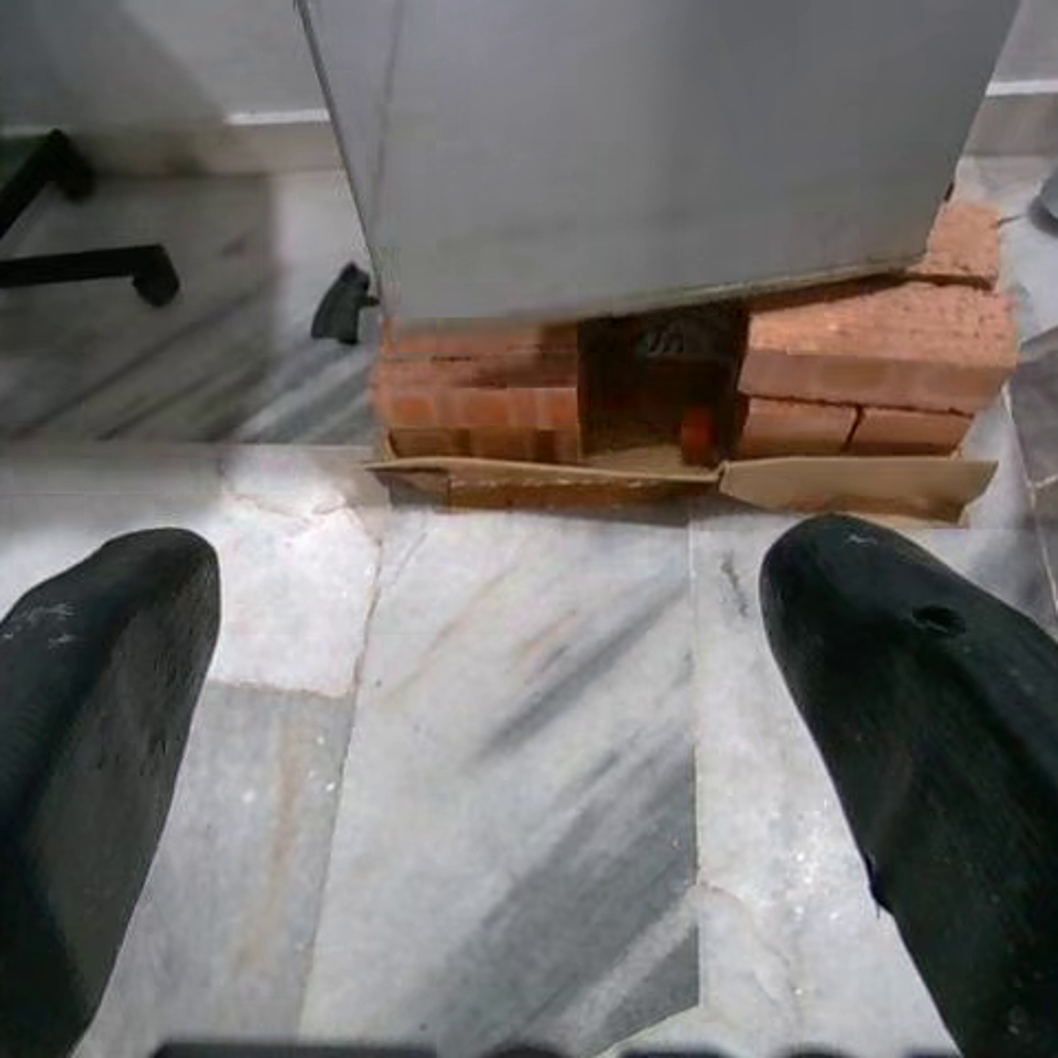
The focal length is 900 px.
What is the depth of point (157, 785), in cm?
8.4
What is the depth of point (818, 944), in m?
0.671
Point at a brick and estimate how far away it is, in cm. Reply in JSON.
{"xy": [781, 428], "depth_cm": 77.8}
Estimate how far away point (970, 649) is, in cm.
6.9
